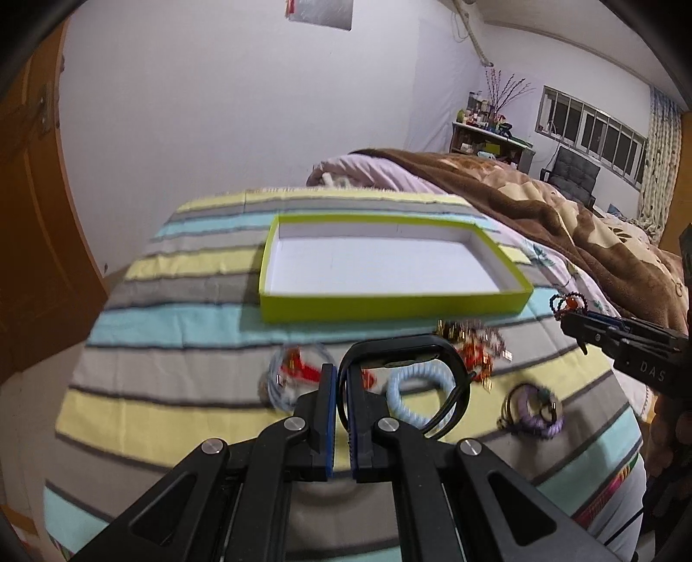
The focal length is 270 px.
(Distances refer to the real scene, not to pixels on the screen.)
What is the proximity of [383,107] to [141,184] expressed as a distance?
58.46 inches

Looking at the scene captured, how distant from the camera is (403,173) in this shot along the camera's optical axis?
634 millimetres

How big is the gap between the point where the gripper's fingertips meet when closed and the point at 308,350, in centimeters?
8.0

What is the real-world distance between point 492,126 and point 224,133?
7.610ft

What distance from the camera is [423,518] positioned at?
0.130 ft

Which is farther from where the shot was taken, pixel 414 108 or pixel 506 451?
pixel 414 108

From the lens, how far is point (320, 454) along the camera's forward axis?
2.61 inches

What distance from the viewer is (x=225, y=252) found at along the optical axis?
0.299 metres

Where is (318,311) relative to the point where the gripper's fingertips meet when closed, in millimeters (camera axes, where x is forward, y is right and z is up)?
(85, -20, 27)

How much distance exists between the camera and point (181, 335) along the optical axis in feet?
0.661

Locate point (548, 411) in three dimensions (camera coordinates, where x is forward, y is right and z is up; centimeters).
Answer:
(16.1, 17.4, -9.2)

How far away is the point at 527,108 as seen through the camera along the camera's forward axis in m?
1.535

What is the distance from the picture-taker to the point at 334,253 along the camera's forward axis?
12.03 inches

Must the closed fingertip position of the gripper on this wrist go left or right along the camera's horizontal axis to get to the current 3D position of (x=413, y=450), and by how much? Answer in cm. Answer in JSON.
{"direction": "right", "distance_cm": 1.9}

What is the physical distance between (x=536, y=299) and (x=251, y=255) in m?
0.358

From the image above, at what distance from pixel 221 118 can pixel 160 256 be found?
102.3 cm

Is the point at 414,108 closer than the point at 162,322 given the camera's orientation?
No

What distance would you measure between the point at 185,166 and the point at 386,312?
46.86 inches

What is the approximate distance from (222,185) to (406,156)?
0.875 m

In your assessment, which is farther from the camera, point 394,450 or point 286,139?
point 286,139

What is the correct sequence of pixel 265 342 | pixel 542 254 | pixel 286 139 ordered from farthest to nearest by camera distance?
pixel 286 139
pixel 542 254
pixel 265 342

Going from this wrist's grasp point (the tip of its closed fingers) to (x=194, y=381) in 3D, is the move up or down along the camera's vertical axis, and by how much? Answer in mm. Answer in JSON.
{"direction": "down", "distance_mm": 25}

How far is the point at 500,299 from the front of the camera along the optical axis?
0.234 metres

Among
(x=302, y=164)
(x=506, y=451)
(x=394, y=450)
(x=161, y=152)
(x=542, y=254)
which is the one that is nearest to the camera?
(x=394, y=450)

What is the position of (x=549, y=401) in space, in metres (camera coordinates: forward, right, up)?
(0.164, 0.176, -0.085)

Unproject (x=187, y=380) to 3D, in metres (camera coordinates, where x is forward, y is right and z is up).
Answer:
(0.172, -0.118, -0.059)

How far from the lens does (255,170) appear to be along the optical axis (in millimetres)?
1166
